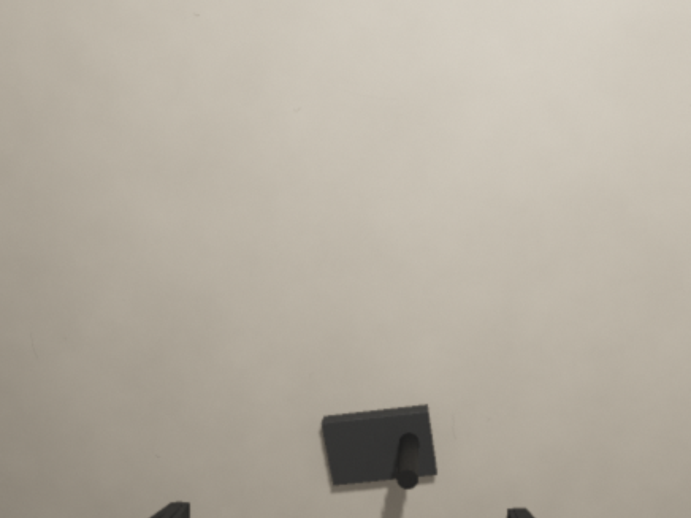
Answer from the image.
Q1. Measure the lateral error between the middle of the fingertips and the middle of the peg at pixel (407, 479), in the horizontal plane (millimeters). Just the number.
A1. 108

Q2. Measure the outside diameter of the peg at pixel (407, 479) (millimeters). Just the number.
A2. 13

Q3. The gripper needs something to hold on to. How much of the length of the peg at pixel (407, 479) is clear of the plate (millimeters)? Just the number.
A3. 45

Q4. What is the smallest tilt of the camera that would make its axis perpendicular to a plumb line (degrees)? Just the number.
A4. 77

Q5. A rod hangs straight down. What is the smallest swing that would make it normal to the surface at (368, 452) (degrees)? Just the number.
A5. 0

